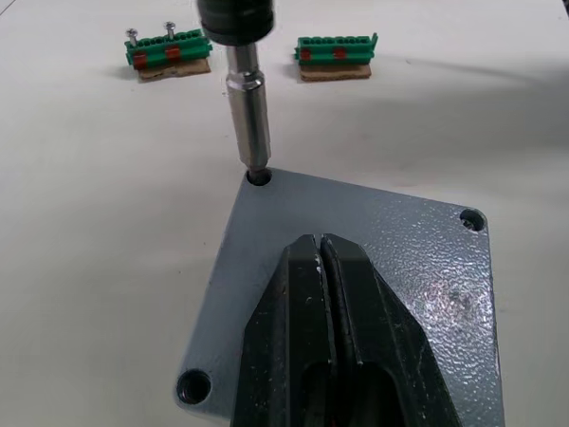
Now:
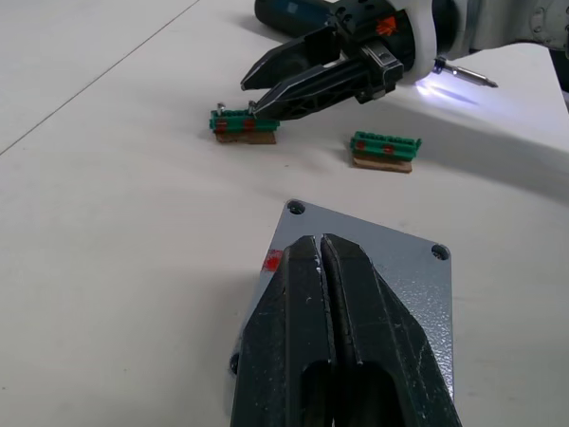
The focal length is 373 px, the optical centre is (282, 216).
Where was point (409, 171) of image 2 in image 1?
[368, 75]
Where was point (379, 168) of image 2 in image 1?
[333, 78]
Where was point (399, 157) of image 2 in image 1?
[354, 60]
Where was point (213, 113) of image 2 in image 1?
[127, 45]
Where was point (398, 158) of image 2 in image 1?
[353, 63]
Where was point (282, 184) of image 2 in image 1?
[220, 117]
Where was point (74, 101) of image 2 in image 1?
out of view
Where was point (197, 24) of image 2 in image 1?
out of view
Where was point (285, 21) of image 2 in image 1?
out of view
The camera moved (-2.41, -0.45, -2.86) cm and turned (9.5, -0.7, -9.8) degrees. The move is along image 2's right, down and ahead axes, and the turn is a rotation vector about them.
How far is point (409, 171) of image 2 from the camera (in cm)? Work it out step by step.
Match in image 1: (368, 75)
Lens distortion: small
Without the rotation = (368, 75) rotated by (-9.5, 0.7, 9.8) degrees = (386, 158)
Parallax in x = 386 - 409 = -23 px
Pixels from centre = 386 - 282 = 104 px
Depth = (focal length * move right - pixels from centre * move ahead) / parallax = (373 * (-2.41) - 104 * (-2.86)) / (-23) = (-898.93 - (-297.44)) / (-23) = -601.49 / (-23) = 26.2 cm
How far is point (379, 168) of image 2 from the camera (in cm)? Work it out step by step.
Match in image 1: (333, 78)
Lens distortion: small
Without the rotation = (333, 78) rotated by (-9.5, 0.7, 9.8) degrees = (352, 155)
Parallax in x = 352 - 379 = -27 px
Pixels from centre = 352 - 282 = 70 px
Depth = (focal length * move right - pixels from centre * move ahead) / parallax = (373 * (-2.41) - 70 * (-2.86)) / (-27) = (-898.93 - (-200.2)) / (-27) = -698.73 / (-27) = 25.9 cm
